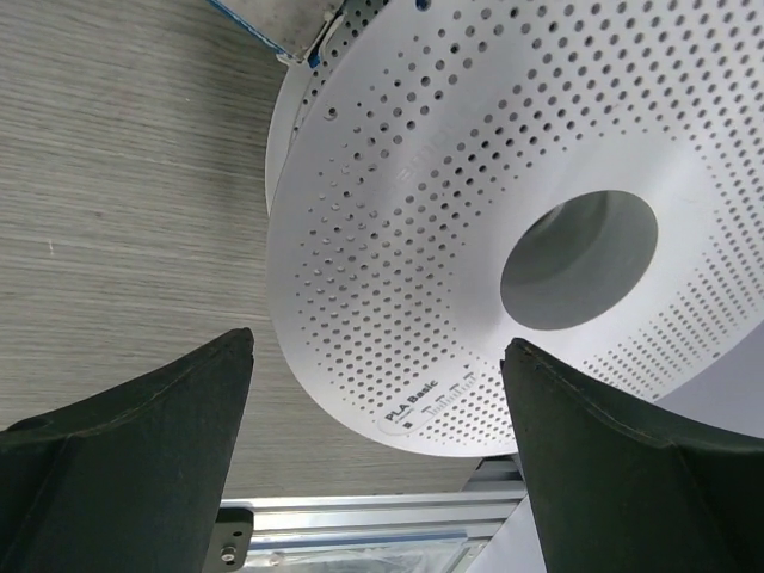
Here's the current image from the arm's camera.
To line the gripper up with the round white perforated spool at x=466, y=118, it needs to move 23 millimeters to the right.
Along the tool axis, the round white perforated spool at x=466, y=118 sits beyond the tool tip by 21 millimeters.
